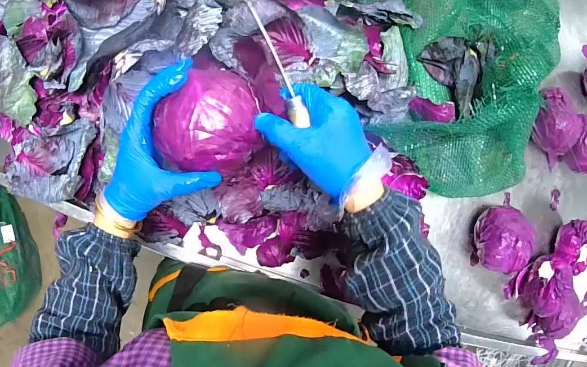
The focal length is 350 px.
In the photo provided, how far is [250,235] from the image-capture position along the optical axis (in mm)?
519

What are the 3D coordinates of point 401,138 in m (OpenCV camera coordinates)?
(0.165, -0.067, 0.500)

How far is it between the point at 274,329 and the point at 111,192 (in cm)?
20.7

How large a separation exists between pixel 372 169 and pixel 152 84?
0.671ft

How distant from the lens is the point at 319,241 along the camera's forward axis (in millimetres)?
496

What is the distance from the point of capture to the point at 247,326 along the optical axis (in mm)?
247

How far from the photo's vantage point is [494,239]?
1.620 ft

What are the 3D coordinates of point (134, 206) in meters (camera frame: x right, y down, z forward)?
(-0.153, 0.023, 0.309)

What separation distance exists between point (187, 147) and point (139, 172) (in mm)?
57

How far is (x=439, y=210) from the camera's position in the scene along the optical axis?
57.3 centimetres

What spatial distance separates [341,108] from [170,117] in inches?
5.94

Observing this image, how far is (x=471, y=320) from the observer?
58.8 centimetres

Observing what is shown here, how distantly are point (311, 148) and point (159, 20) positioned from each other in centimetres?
35.8

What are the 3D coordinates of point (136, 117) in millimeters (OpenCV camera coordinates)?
(-143, -63, 293)

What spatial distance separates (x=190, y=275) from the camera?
1.440 feet

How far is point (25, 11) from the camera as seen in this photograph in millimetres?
408

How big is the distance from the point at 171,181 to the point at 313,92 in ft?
0.505

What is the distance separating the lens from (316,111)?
0.982ft
